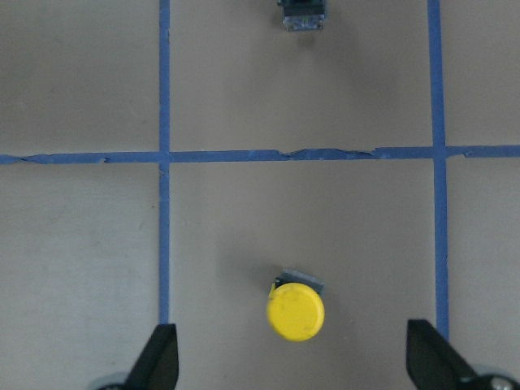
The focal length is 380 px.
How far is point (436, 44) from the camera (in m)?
0.311
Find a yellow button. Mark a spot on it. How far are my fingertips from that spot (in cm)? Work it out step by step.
Where the fingertips would meet: pixel (289, 331), depth ~ 16.0 cm
Yellow button: pixel (295, 306), depth ~ 27.1 cm
Forward = object depth - fingertip depth = 27.1 - 16.0 = 11.1 cm
Right of the fingertips ~ 1.2 cm
Down from the fingertips ~ 2.2 cm
Straight-line distance = sqrt(forward**2 + right**2 + down**2) = sqrt(11.1**2 + 1.2**2 + 2.2**2) = 11.4 cm
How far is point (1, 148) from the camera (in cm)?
37.0
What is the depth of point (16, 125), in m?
0.368
